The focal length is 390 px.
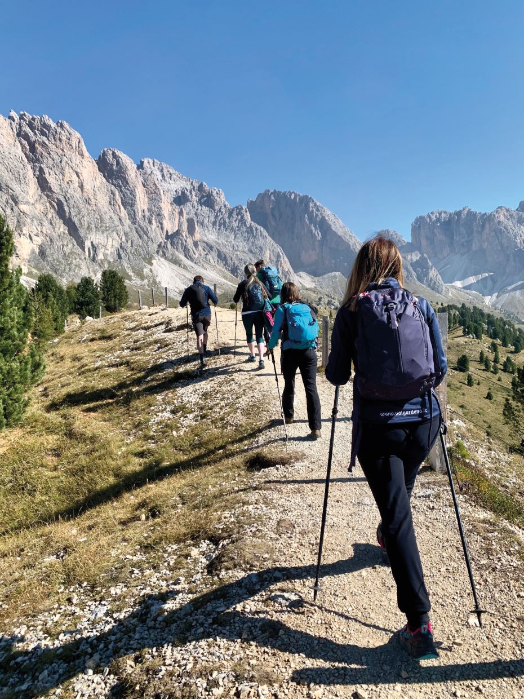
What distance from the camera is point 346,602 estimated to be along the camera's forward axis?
4.10 metres

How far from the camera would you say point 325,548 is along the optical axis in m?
5.07

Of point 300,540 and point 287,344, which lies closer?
point 300,540

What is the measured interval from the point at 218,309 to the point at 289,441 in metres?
23.8

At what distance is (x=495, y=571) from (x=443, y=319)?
12.8 ft

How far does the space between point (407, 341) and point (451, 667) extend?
2764mm

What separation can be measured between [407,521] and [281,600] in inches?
78.9

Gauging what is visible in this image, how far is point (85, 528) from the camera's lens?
271 inches

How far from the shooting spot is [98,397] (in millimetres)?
15062

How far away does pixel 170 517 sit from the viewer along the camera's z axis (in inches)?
259

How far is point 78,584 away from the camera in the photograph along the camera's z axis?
5.24 metres

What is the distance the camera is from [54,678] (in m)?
3.84

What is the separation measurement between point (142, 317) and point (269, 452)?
73.6 ft

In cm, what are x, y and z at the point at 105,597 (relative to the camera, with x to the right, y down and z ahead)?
(-198, 313, 491)

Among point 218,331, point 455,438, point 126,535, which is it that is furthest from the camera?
point 218,331

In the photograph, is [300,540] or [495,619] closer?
[495,619]

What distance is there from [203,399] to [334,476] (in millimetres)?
6334

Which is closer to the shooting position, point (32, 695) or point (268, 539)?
point (32, 695)

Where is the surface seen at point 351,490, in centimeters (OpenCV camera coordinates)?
(153, 242, 668)

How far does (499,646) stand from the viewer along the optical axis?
135 inches

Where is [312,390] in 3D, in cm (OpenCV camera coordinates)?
(111, 90, 855)

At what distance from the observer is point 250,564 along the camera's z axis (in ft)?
16.1

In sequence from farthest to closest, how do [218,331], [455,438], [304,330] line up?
[218,331] → [455,438] → [304,330]
